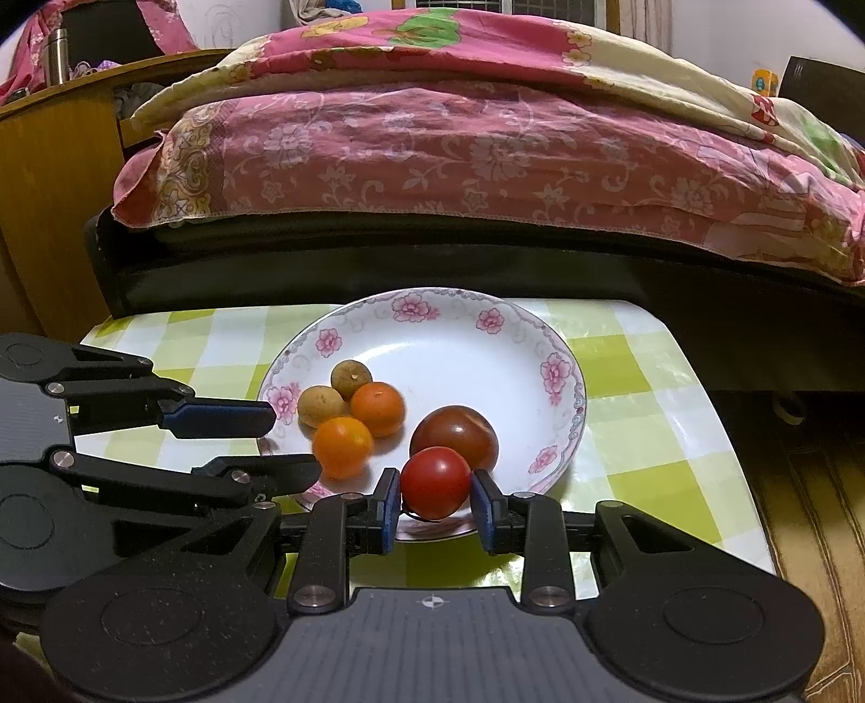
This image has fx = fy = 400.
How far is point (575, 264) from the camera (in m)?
0.292
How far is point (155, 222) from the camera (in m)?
0.281
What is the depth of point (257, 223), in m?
0.301
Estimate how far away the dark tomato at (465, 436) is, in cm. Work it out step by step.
Physical size ≈ 3.8 cm
Edge pixels: (417, 427), (498, 443)
Apparent size = √((498 − 417)² + (443 − 427)²) = 83 px
Distance from the camera = focal length × physical size ÷ apparent size = 400 × 3.8 ÷ 83 = 18.3 cm
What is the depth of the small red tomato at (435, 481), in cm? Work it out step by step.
Physical size ≈ 2.7 cm
Edge pixels: (435, 446), (435, 521)
Apparent size = 521 − 446 = 75 px
Distance from the camera = focal length × physical size ÷ apparent size = 400 × 2.7 ÷ 75 = 14.4 cm
